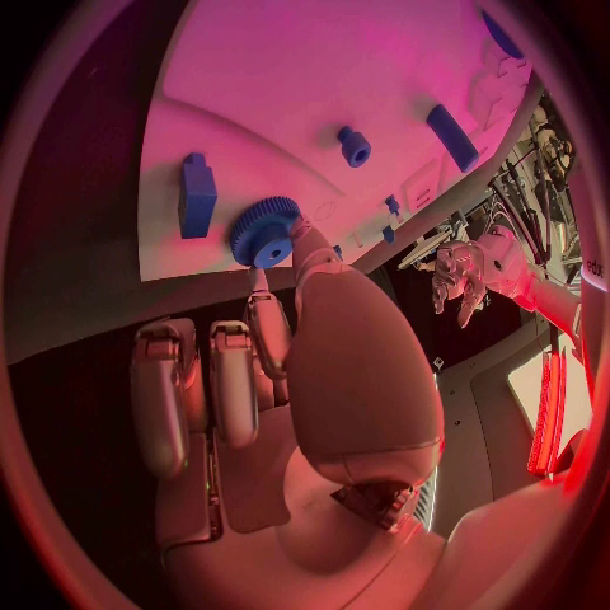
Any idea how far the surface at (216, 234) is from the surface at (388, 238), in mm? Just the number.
278

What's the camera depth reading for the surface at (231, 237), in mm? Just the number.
114

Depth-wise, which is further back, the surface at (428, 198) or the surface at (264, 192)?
surface at (428, 198)

